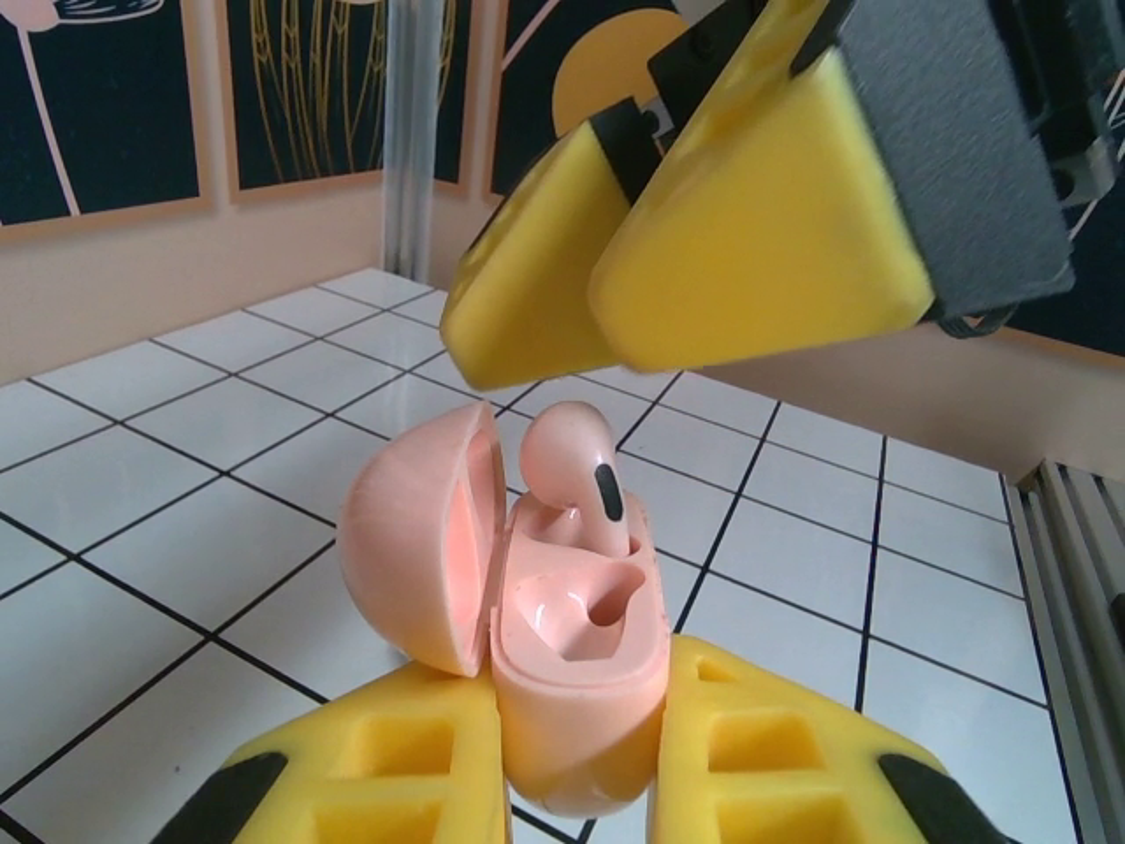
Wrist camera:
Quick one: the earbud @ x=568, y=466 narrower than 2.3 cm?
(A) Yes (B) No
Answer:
(A) Yes
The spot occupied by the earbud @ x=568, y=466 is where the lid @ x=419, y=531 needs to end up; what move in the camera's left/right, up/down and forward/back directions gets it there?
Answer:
1.6 cm right, 0.6 cm up, 1.7 cm forward
